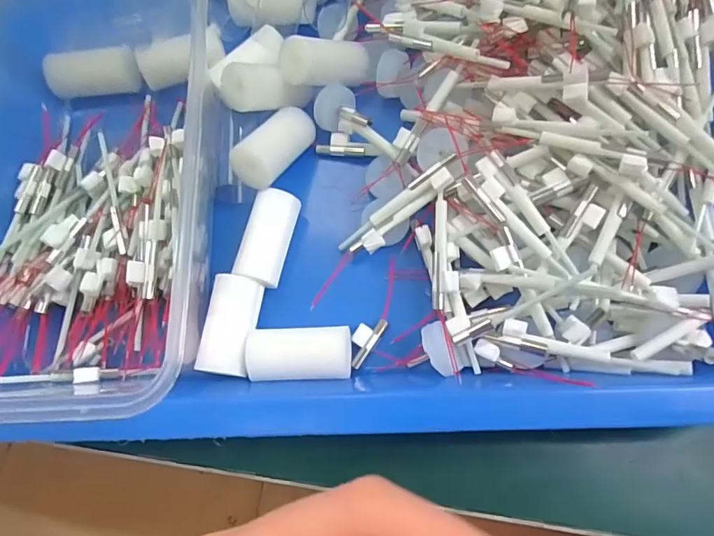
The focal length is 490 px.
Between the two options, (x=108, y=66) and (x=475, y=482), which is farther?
(x=108, y=66)

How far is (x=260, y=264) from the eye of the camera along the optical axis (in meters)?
0.208

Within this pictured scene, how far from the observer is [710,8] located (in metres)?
0.193

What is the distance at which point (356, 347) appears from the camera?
20.4 centimetres

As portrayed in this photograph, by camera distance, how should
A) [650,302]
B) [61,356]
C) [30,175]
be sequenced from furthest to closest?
1. [30,175]
2. [61,356]
3. [650,302]

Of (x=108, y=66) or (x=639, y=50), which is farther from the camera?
(x=108, y=66)

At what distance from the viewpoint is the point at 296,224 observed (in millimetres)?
223

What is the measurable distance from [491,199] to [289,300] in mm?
95

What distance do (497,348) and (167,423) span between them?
0.127 m

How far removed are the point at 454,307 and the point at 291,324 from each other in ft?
0.230

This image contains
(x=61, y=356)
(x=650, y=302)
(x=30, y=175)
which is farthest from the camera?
(x=30, y=175)

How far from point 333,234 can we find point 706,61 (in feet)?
0.540

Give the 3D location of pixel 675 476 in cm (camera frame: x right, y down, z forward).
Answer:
(11.9, 7.8, 18.4)

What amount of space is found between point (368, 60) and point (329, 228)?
84mm

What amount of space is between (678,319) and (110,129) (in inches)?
10.52

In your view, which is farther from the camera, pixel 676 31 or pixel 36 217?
pixel 36 217

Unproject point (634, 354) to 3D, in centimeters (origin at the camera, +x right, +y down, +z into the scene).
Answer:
(10.1, 3.2, 17.9)

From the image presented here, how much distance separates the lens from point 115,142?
241 mm

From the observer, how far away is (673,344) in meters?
0.179

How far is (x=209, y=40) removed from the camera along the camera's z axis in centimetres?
23.6

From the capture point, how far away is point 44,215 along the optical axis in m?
0.215

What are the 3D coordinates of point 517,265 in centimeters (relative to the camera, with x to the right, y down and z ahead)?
(6.2, -0.1, 19.0)

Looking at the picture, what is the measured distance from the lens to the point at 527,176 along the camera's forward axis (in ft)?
0.662
